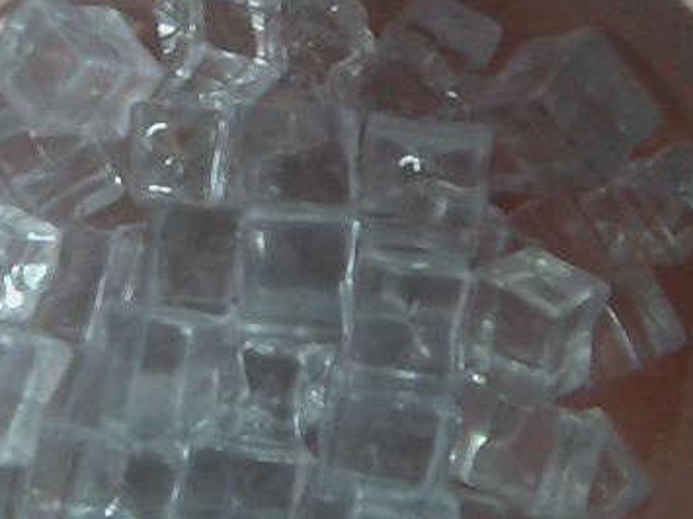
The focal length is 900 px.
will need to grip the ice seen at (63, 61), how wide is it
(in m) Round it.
Roughly 0.03 m.
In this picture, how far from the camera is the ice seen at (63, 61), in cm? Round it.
I'd say 17 cm.
